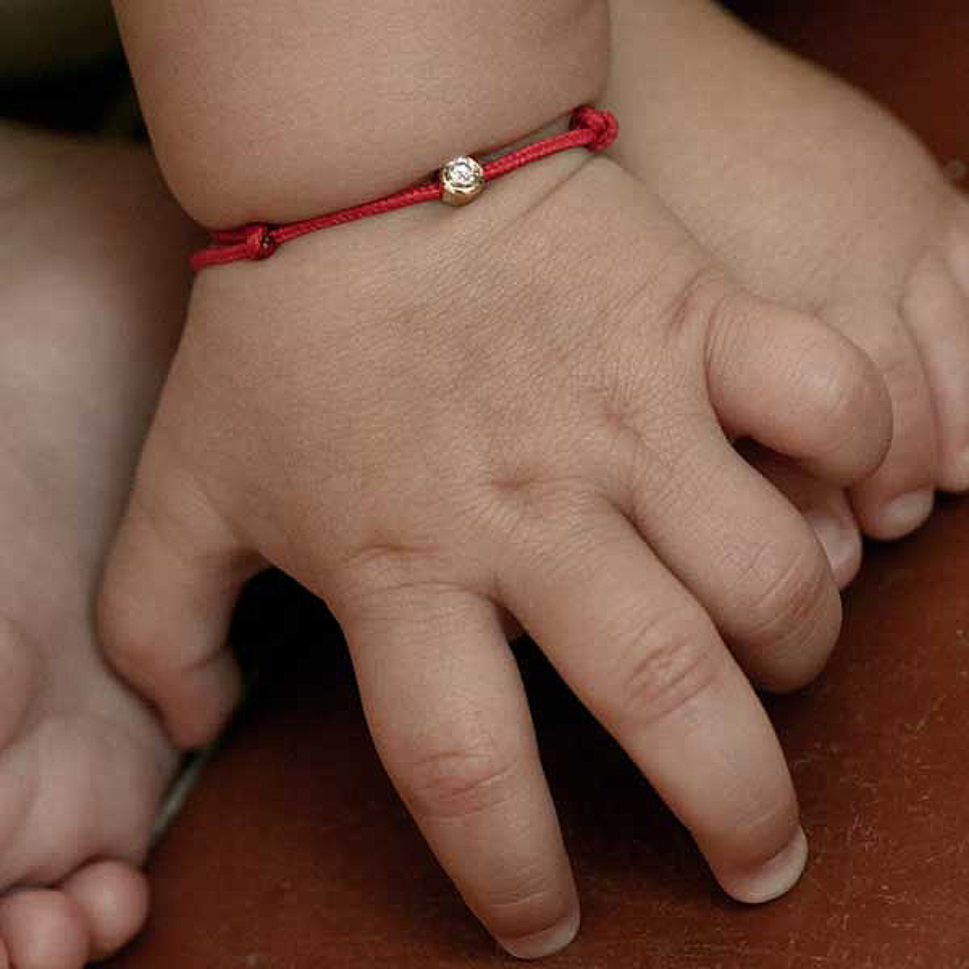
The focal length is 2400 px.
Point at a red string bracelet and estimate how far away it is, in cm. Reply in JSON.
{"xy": [440, 189], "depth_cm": 21.4}
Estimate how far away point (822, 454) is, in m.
0.21
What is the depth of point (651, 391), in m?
0.21
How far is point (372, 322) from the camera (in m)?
0.21
